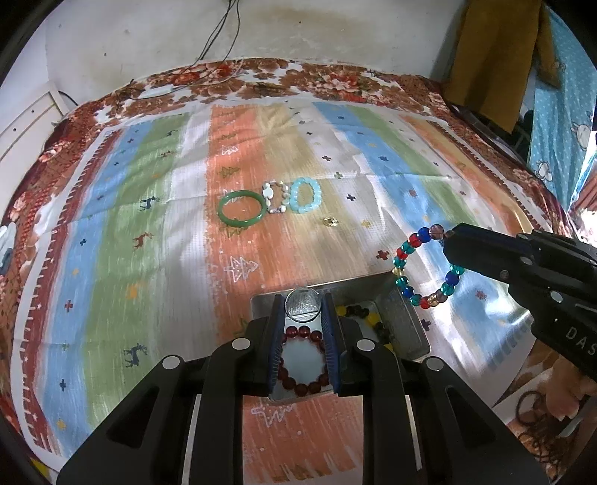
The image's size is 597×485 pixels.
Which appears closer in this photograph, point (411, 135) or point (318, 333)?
point (318, 333)

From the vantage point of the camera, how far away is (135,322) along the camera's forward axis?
7.87 inches

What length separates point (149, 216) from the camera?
0.30 m

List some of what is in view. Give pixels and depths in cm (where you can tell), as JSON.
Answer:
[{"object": "white stone bracelet", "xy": [275, 197]}, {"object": "floral sheet", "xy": [261, 78], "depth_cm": 69.5}, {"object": "metal tray", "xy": [401, 320], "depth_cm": 19.8}, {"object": "green bangle", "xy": [243, 208]}, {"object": "light blue bead bracelet", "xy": [306, 196]}, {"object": "dark red bead bracelet", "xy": [298, 360]}]

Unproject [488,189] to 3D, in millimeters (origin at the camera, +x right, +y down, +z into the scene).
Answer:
(555, -169, 502)

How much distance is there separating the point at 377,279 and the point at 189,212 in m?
0.27

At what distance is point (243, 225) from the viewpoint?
1.017ft

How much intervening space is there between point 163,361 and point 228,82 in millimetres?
906

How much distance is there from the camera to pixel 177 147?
41.4 centimetres

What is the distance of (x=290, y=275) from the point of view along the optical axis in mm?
271

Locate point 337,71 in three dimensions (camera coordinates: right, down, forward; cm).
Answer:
(15.6, -78.0, 79.4)

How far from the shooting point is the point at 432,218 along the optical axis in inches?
14.80

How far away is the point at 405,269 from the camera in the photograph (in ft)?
0.95

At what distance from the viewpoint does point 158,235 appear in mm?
278

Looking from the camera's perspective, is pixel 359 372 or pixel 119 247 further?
pixel 119 247

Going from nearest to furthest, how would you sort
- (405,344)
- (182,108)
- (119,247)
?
(405,344) → (119,247) → (182,108)

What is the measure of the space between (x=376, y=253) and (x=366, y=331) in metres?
0.12

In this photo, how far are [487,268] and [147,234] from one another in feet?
1.21
